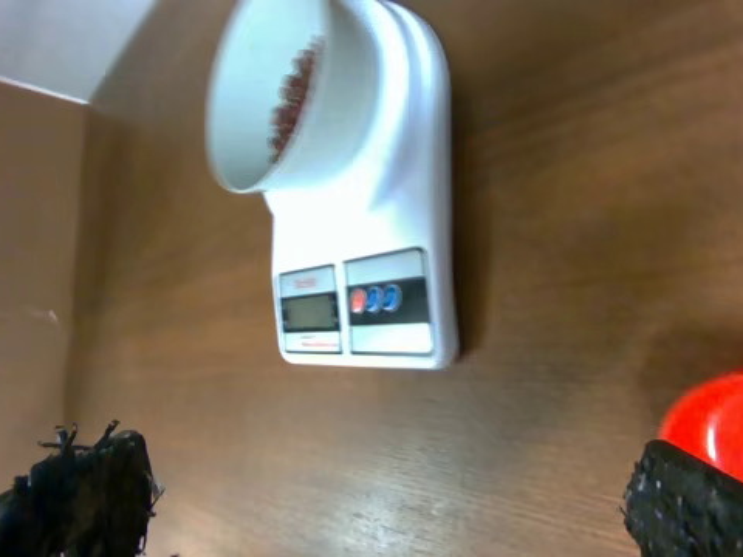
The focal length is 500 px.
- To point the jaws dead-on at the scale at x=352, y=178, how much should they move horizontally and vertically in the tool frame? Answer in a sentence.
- Shift it 2.6 cm to the left and 0.6 cm up.
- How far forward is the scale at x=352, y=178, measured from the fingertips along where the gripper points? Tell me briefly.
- Still 20.0 cm.
